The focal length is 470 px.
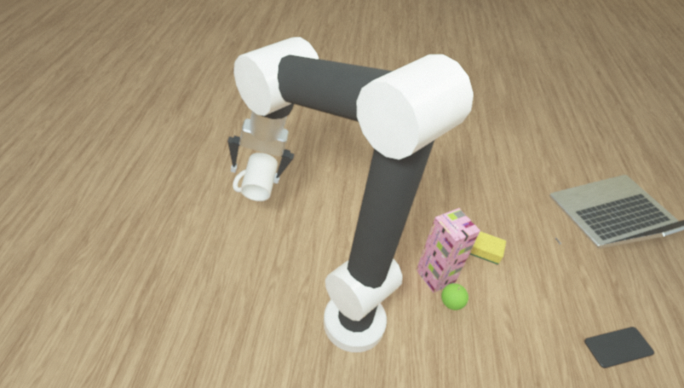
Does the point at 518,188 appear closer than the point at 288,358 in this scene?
No

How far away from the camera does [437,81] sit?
57.4 centimetres

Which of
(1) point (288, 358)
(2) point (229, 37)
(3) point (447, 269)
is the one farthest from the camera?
(2) point (229, 37)

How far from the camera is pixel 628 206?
1386 mm

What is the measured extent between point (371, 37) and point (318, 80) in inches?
56.04

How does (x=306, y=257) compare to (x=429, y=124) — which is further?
(x=306, y=257)

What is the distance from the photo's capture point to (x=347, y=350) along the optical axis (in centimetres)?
98.9

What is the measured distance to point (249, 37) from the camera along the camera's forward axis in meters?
1.90

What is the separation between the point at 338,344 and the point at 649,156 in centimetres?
129.7

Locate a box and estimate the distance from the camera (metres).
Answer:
[446,249], 1.017 metres

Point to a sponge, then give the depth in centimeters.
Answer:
(488, 248), 118.9 centimeters

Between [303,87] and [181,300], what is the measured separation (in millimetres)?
601

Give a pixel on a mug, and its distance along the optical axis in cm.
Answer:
[257, 176], 103.3 cm

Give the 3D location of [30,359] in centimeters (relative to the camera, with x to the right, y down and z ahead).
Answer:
(-61.6, 32.7, 91.7)

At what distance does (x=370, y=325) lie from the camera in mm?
989

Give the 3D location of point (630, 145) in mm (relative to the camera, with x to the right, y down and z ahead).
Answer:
(1006, -169, 1631)

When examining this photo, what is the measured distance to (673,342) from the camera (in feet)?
3.58

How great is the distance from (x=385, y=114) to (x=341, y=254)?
64.8 cm

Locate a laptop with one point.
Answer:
[617,212]

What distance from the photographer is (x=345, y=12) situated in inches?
84.91

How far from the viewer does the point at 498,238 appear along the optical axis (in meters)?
1.22
